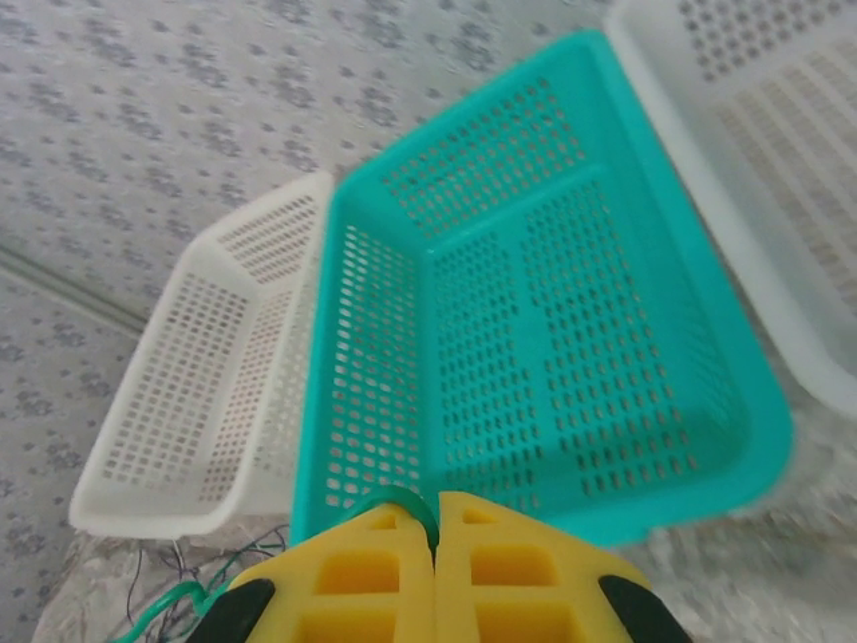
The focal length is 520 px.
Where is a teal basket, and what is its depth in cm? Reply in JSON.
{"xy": [533, 344], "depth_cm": 39.5}
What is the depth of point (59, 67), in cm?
51.7
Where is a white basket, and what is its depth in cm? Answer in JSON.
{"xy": [194, 449], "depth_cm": 57.2}
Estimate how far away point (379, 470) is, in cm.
36.2
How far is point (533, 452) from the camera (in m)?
0.353
